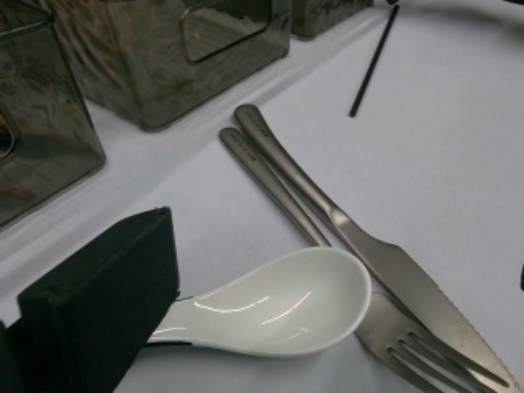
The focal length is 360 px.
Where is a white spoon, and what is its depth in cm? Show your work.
Position in the image: (290, 308)
Endpoints: (186, 341), (371, 280)
Size in the image = sqrt((371 - 186)**2 + (341 - 280)**2) = 195 px
True size ~ 7.1 cm
Depth = focal length * true size / size in the image = 360 * 7.1 / 195 = 13.1 cm
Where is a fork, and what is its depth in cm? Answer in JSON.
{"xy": [398, 339], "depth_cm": 14.2}
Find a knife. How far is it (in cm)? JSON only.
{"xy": [400, 274], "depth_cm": 16.3}
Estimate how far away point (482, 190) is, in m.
0.215
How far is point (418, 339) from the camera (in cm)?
14.2
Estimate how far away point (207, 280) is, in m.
0.156
